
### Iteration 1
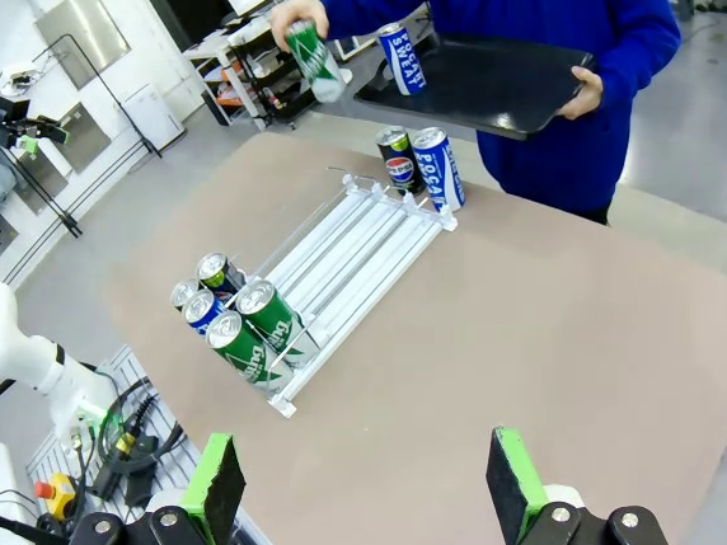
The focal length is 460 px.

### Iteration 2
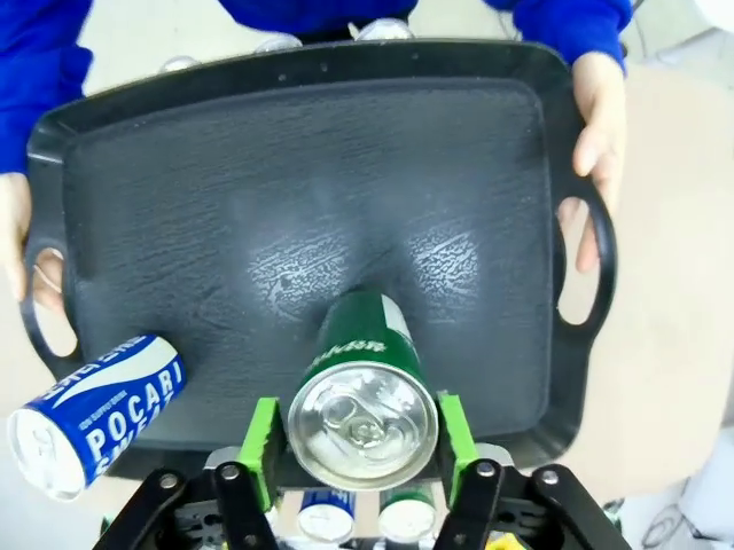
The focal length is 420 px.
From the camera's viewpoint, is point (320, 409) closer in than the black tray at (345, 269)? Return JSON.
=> {"result": true}
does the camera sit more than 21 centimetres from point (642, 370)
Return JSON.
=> {"result": true}
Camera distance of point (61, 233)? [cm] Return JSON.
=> {"result_cm": 26.5}
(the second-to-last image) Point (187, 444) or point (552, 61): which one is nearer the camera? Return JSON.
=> {"result": "point (552, 61)"}
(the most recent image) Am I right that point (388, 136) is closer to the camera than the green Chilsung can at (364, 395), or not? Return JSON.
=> {"result": false}
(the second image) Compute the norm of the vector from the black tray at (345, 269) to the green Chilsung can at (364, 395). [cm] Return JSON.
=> {"result_cm": 17.2}
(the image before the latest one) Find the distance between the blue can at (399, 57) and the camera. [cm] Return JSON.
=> {"result_cm": 62.8}
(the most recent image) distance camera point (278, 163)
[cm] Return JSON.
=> {"result_cm": 27.0}
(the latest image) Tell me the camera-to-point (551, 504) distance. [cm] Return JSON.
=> {"result_cm": 8.3}
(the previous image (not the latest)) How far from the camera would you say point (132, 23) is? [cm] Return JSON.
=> {"result_cm": 346.3}
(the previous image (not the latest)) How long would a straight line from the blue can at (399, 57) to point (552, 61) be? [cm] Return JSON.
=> {"result_cm": 22.2}
